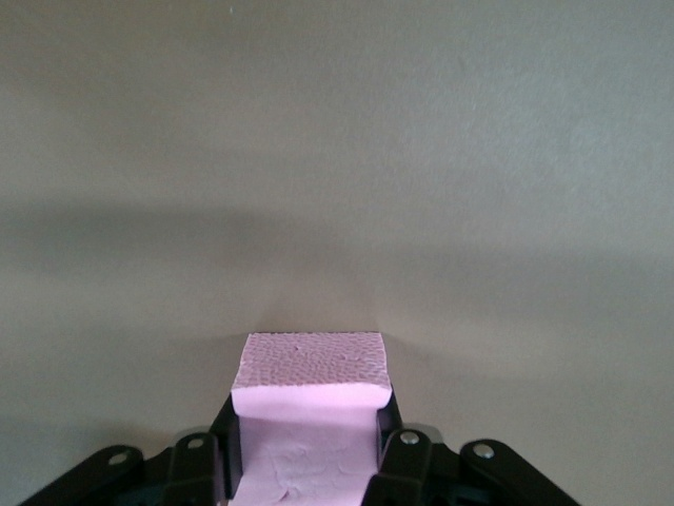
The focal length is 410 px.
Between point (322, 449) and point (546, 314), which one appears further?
point (546, 314)

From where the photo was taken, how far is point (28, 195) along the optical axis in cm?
17.7

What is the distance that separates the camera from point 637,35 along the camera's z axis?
16.9cm

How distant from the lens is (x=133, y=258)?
0.598 ft

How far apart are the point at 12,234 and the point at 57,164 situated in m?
0.04

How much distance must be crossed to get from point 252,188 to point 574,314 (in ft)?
0.52

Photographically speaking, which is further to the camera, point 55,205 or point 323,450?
point 55,205

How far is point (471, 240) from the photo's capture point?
0.18 metres

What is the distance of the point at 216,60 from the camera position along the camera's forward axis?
0.17 metres

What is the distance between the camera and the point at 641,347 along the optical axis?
0.631 feet

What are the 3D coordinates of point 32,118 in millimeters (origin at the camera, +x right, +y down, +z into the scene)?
(-131, -58, 172)

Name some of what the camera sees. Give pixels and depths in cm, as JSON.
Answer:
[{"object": "pink block", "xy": [312, 391], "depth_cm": 13.4}]

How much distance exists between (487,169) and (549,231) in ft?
0.13

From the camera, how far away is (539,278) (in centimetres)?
18.6

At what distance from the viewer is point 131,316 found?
7.36 inches

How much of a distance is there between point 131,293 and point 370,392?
12.0cm

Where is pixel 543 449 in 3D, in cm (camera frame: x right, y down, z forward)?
(10.2, 9.7, 20.1)

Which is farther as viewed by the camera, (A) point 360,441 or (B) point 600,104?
(B) point 600,104
